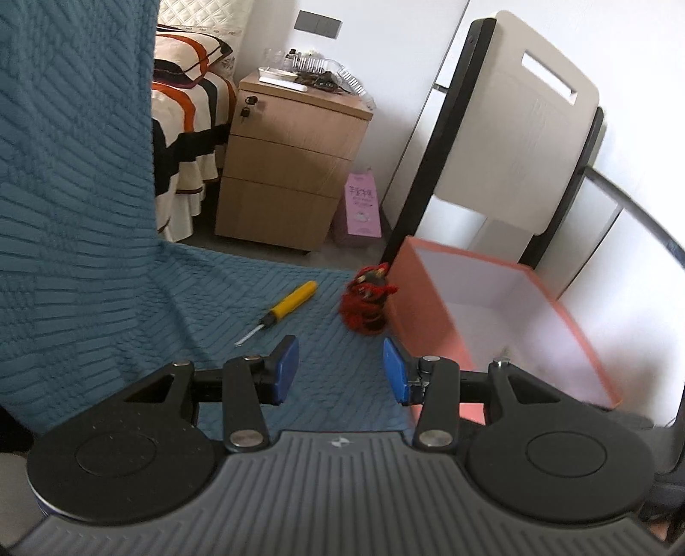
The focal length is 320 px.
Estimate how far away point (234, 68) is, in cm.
104.8
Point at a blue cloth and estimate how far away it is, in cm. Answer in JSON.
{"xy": [334, 385], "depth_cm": 37.6}
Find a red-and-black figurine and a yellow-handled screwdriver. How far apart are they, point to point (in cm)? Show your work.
Red-and-black figurine: pixel (367, 300), depth ≈ 42.6 cm
Yellow-handled screwdriver: pixel (288, 304), depth ≈ 43.9 cm
Difference across the image ≈ 10.9 cm
Depth difference = 43.9 - 42.6 = 1.3 cm
Distance = √(difference across the image² + depth difference²) = √(10.9² + 1.3²) = 11.0 cm
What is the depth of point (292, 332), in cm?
42.0
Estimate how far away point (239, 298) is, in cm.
43.9
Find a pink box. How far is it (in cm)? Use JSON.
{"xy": [424, 308], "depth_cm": 40.9}
